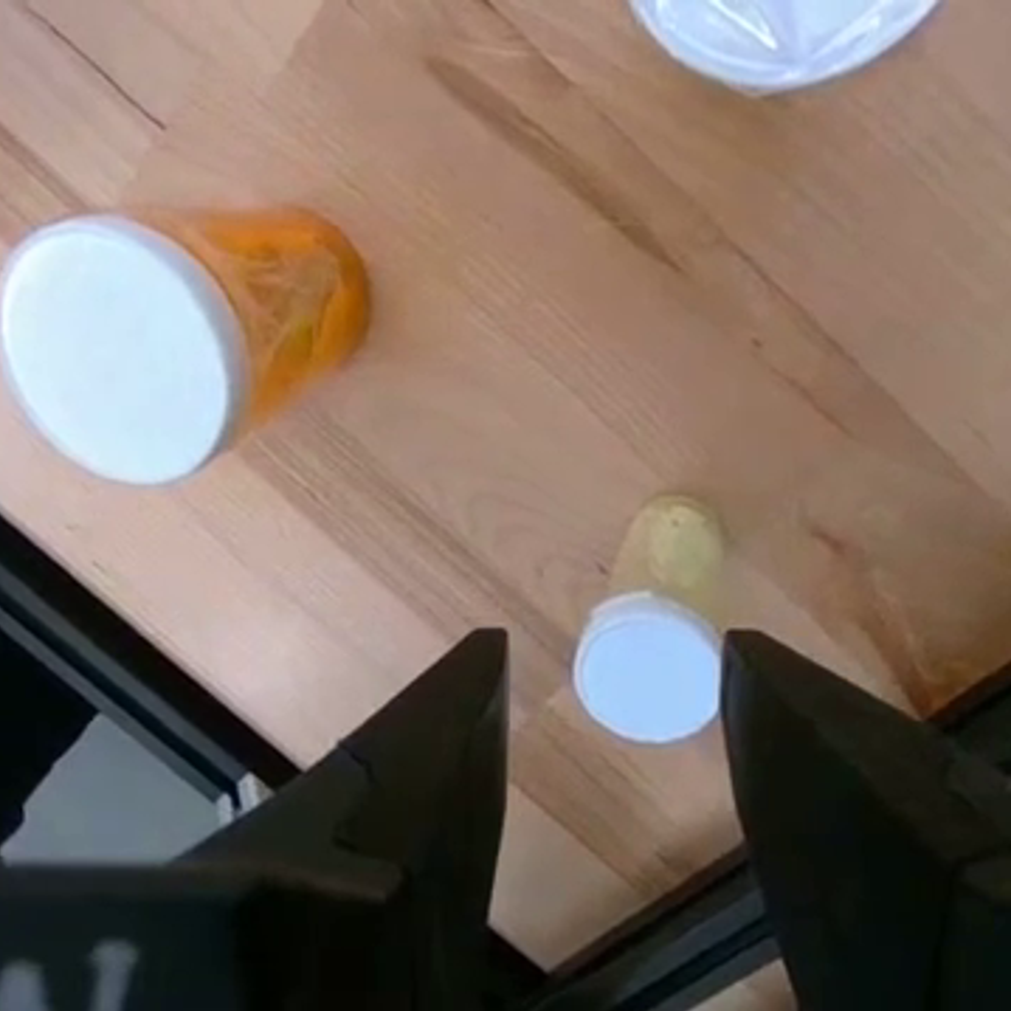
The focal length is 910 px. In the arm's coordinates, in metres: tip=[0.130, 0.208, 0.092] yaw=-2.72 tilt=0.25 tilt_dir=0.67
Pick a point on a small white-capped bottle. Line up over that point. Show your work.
Small white-capped bottle: at (654, 646)
Spot straight below the gripper: (699, 413)
Error right in the image ~ 0.000 m
Error up in the image ~ -0.021 m
Image right, in the arm's axes = (cos(yaw), sin(yaw)) = (cos(-2.72), sin(-2.72)) = (-0.912, -0.409)
Image up, in the arm's axes = (-sin(yaw), cos(yaw)) = (0.409, -0.912)
Move = error right * image right + error up * image up = 0.000 * (-0.912, -0.409) + (-0.021) * (0.409, -0.912) = (-0.009, 0.019) m
Goal = tip + move = (0.130, 0.208) + (-0.009, 0.019) = (0.121, 0.227) m
Length of the move = sqrt((-0.009)**2 + 0.019**2) = 0.021 m
Lined up already (within 0.02 m)? 0.021 >= 0.02, so no
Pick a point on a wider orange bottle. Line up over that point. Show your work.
Wider orange bottle: at (170, 328)
Spot straight below the gripper: (699, 413)
Error right in the image ~ -0.078 m
Error up in the image ~ 0.029 m
Image right, in the arm's axes = (cos(yaw), sin(yaw)) = (cos(-2.72), sin(-2.72)) = (-0.912, -0.409)
Image up, in the arm's axes = (-sin(yaw), cos(yaw)) = (0.409, -0.912)
Move = error right * image right + error up * image up = -0.078 * (-0.912, -0.409) + 0.029 * (0.409, -0.912) = (0.083, 0.005) m
Goal = tip + move = (0.130, 0.208) + (0.083, 0.005) = (0.213, 0.213) m
Length of the move = sqrt(0.083**2 + 0.005**2) = 0.083 m
Lined up already (within 0.02 m)? 0.083 >= 0.02, so no
